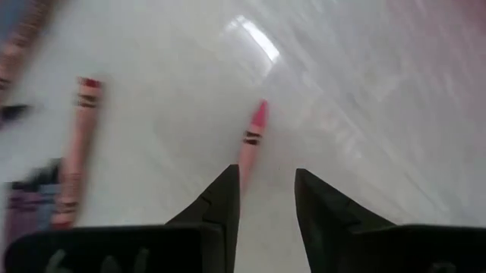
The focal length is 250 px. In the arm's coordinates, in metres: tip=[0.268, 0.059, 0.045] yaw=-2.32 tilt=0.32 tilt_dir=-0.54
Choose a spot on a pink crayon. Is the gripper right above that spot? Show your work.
Pink crayon: pixel (251, 139)
Where the gripper would land: (268, 169)
Error right in the image ≈ -0.009 m
Error up in the image ≈ 0.017 m
Image right, in the arm's axes = (cos(yaw), sin(yaw)) = (cos(-2.32), sin(-2.32)) = (-0.681, -0.732)
Image up, in the arm's axes = (-sin(yaw), cos(yaw)) = (0.732, -0.681)
Move = error right * image right + error up * image up = -0.009 * (-0.681, -0.732) + 0.017 * (0.732, -0.681) = (0.019, -0.005) m
New position = tip + move = (0.268, 0.059) + (0.019, -0.005) = (0.287, 0.054) m
Length of the move = sqrt(0.019^2 + (-0.005)^2) = 0.01965 m
Lined up (within 0.02 m)? 0.01965 < 0.02, so yes
